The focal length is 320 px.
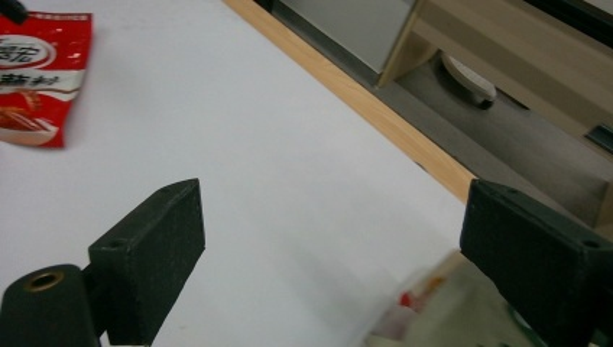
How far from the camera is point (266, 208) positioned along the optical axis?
32.7cm

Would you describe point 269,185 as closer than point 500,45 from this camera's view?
Yes

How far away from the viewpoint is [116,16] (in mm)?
464

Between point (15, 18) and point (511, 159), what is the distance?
1759mm

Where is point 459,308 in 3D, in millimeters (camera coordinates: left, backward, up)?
(-94, -192, -84)

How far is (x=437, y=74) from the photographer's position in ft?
6.040

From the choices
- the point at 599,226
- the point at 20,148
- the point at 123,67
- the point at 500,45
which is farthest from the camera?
the point at 599,226

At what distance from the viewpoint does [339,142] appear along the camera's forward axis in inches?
16.23

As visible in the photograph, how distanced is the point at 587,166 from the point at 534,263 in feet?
6.909

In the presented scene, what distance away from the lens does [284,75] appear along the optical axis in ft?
1.547

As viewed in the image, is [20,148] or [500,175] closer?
[20,148]

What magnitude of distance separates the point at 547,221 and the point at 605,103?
1.386 meters

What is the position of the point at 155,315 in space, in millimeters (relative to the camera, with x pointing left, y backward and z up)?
(33, -68, -31)

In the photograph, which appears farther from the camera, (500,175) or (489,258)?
(500,175)

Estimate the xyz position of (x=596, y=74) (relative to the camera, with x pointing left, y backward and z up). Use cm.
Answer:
(-95.5, -102.7, 32.5)

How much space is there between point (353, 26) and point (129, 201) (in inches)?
58.88

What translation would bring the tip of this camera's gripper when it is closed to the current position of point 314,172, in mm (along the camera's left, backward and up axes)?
(-1, -259, 7)

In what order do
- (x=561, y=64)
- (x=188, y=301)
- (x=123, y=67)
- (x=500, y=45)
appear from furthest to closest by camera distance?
(x=500, y=45)
(x=561, y=64)
(x=123, y=67)
(x=188, y=301)

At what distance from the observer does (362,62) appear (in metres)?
1.594

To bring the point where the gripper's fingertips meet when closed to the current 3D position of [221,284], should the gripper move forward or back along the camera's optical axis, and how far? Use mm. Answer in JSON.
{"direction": "forward", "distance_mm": 159}

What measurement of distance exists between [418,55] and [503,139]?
0.623 meters

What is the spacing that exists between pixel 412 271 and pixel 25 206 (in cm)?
36.6

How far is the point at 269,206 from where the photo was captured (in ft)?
1.084

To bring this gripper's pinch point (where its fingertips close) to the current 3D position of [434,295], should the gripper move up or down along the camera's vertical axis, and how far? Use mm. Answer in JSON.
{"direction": "down", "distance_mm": 73}

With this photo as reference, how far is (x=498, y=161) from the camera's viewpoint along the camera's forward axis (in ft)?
4.848

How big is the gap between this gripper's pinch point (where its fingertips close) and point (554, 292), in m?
0.066

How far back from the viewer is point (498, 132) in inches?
63.94
